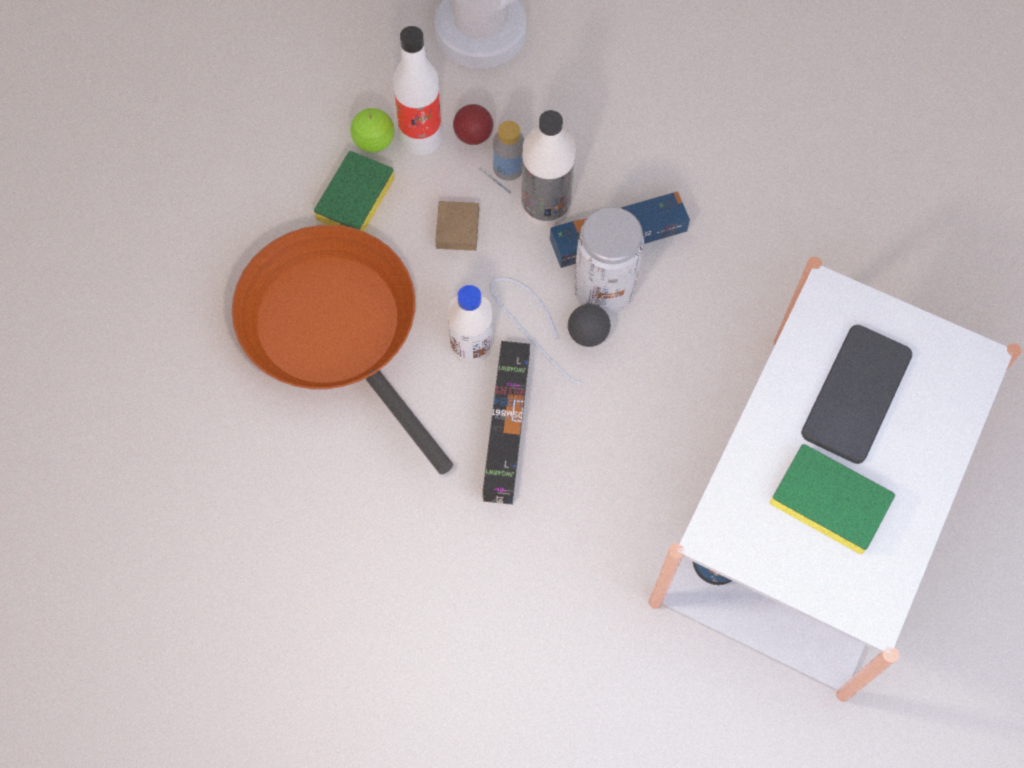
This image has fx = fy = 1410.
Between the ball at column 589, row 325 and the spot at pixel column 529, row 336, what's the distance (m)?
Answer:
Best guess: 0.09 metres.
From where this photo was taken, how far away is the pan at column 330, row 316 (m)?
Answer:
It's 1.88 metres away.
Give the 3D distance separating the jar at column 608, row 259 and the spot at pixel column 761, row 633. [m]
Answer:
About 0.49 metres, straight-line.
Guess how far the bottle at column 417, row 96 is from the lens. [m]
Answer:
Roughly 1.86 metres.
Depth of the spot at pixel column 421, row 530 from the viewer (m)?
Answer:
Close to 1.77 metres.
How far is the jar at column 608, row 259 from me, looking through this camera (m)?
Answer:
I'd say 1.75 metres.
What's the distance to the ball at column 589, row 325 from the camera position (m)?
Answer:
It's about 1.82 metres away.
